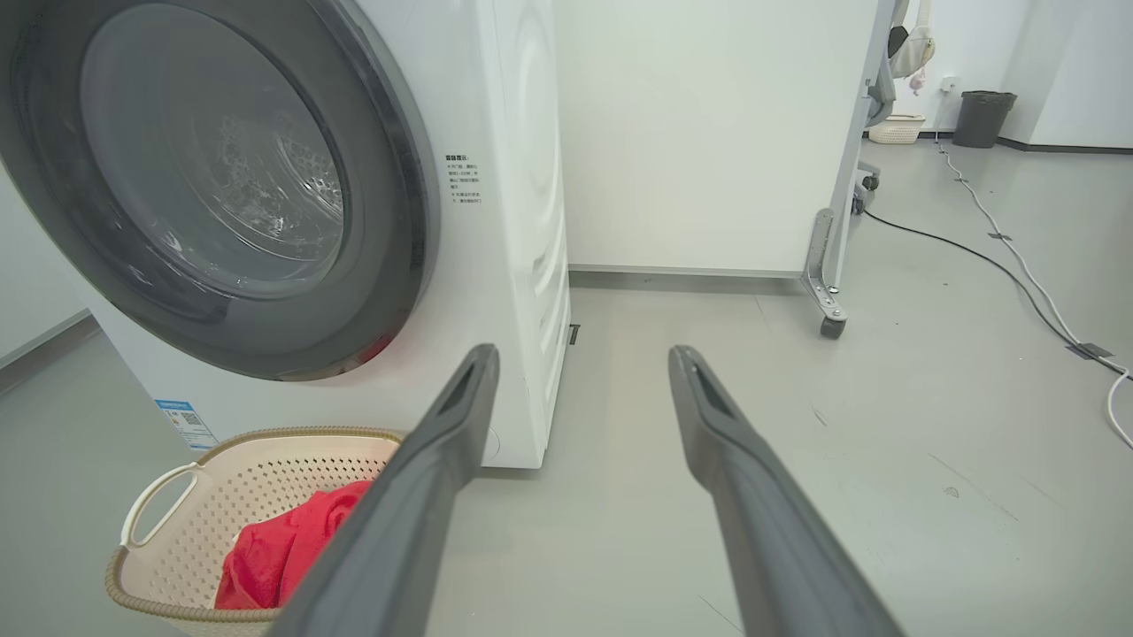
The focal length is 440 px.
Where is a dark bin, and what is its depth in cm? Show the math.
Location: (983, 114)
Edges: (959, 114), (1003, 123)
Size in the image = √((1003 - 959)² + (123 - 114)²) = 45 px
Real size ≈ 22.7 cm
Distance = focal length · real size / size in the image = 440 · 22.7 / 45 = 222.0 cm
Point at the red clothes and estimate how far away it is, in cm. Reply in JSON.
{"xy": [284, 548], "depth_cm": 42.9}
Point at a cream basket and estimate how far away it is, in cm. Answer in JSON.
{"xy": [220, 469], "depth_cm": 51.9}
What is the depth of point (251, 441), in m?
0.535
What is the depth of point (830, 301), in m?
0.898
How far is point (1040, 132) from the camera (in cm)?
215.4
